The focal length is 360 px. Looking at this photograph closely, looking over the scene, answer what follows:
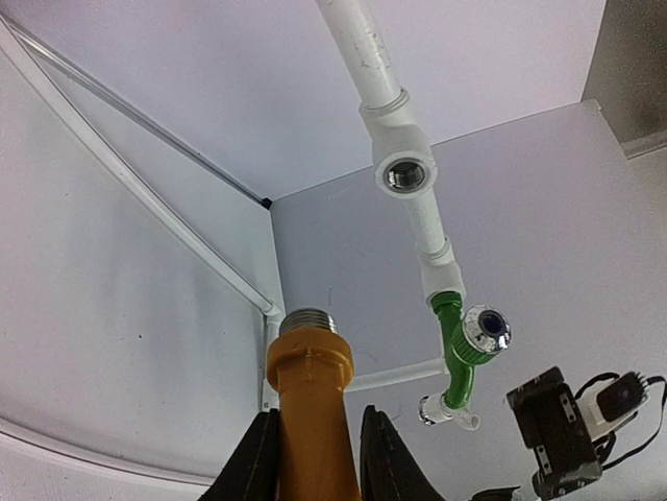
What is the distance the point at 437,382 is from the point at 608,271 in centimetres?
47.2

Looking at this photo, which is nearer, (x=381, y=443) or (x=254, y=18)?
(x=381, y=443)

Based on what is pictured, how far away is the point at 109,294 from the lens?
1.296ft

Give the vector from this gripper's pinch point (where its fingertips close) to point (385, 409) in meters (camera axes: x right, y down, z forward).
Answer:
(0.137, 0.326, 0.651)

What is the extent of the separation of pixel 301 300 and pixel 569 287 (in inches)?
25.37

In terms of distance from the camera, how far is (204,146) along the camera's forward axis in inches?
27.84

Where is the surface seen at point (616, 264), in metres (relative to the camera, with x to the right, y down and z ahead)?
(0.666, 0.047, 0.622)

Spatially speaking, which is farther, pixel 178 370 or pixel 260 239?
pixel 260 239

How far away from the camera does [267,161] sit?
80.2cm

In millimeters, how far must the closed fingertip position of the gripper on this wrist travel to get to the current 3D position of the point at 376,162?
145

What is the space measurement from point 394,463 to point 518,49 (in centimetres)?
77.3

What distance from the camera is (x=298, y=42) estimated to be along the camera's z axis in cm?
51.5

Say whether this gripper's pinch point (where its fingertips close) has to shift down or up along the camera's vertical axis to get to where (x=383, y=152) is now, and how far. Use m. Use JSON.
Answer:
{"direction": "up", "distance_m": 0.103}

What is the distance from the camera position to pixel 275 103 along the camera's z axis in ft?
2.10

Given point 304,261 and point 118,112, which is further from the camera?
point 304,261

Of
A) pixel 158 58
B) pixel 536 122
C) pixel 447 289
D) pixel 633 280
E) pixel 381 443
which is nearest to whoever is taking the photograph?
pixel 381 443

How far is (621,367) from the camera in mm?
562

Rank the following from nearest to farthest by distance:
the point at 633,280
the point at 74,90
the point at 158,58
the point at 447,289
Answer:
the point at 447,289, the point at 74,90, the point at 158,58, the point at 633,280

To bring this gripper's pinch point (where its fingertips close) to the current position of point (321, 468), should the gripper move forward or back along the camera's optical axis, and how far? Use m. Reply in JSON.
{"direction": "back", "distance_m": 0.025}

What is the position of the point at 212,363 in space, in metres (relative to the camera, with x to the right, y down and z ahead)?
(-0.186, 0.197, 0.543)

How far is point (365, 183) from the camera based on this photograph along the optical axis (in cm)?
90.6

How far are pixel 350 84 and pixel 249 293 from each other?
46.5 cm

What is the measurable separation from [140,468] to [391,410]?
0.56 m

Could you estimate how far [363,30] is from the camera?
16.1cm

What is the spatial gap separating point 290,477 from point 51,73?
558mm

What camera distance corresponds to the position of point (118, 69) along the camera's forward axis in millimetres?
461

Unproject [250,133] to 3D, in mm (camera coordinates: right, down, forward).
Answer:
(-155, -230, 703)
